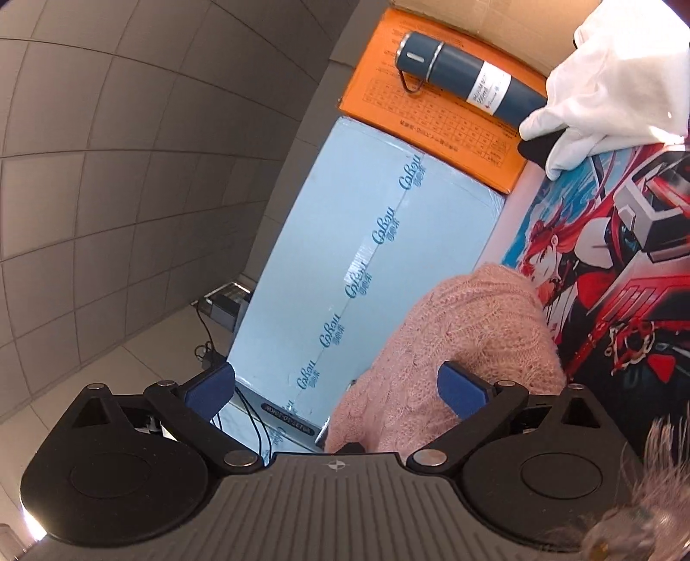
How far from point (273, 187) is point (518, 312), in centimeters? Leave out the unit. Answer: 441
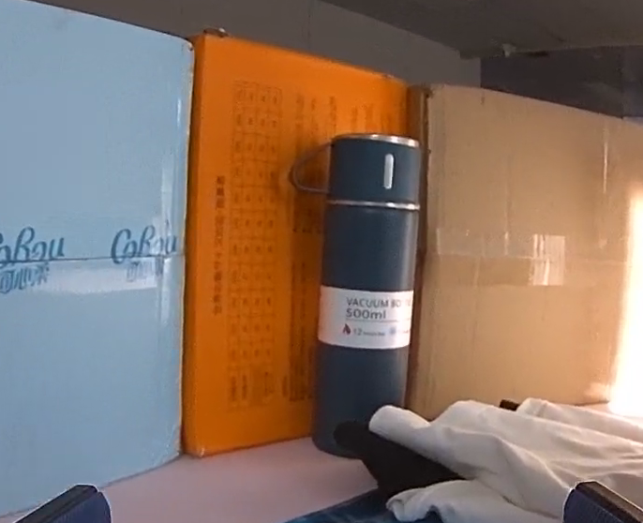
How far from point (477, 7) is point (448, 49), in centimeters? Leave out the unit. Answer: 97
